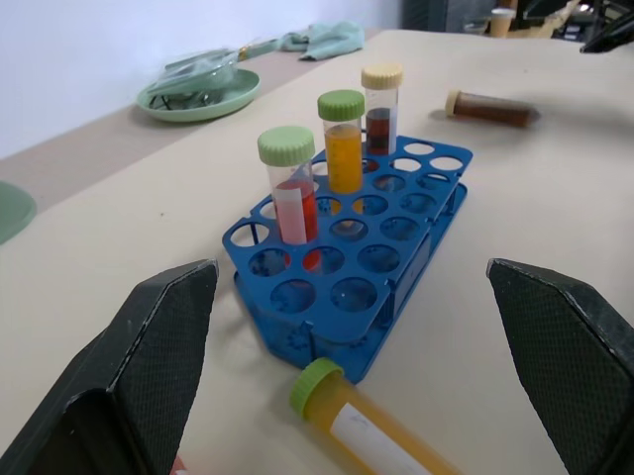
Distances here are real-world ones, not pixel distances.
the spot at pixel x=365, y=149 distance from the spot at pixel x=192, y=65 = 15.7 inches
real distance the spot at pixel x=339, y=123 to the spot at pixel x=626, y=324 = 9.1 inches
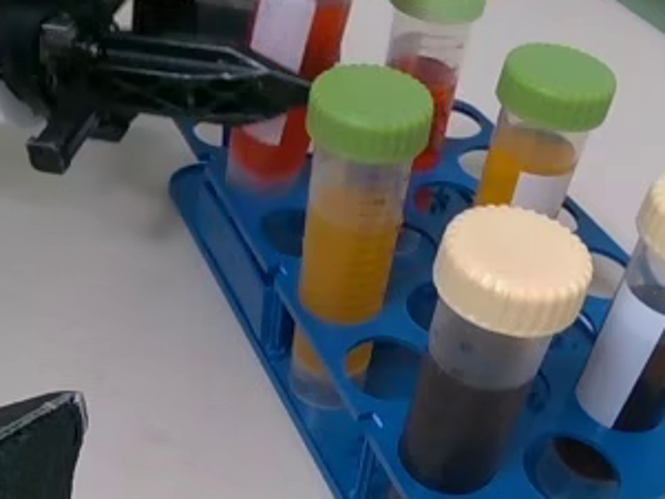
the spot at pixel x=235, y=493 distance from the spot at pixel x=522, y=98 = 5.9 inches
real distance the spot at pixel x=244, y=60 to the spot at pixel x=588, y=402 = 6.0 inches
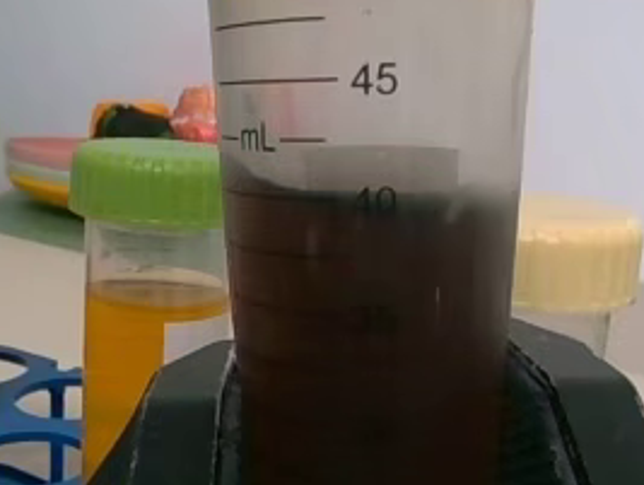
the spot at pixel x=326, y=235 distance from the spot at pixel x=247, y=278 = 0.4 inches
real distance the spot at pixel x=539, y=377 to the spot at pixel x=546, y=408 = 0.2 inches
